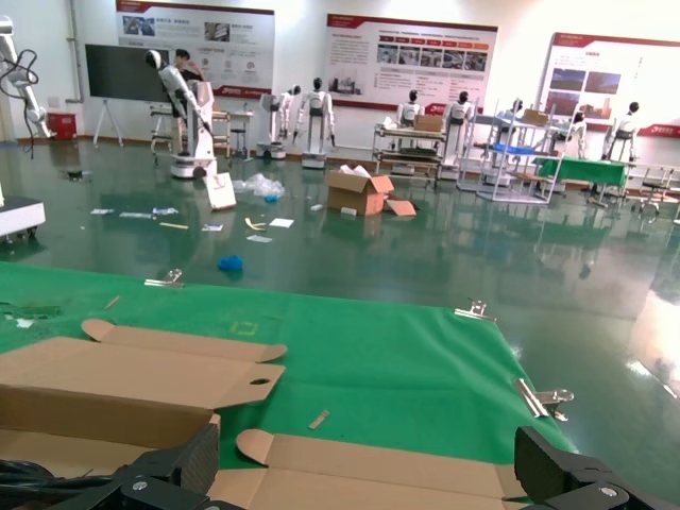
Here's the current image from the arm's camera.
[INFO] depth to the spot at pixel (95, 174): 4.9 m
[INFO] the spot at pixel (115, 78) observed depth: 6.2 m
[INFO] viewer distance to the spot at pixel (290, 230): 3.7 m
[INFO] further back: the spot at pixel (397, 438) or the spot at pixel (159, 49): the spot at pixel (159, 49)
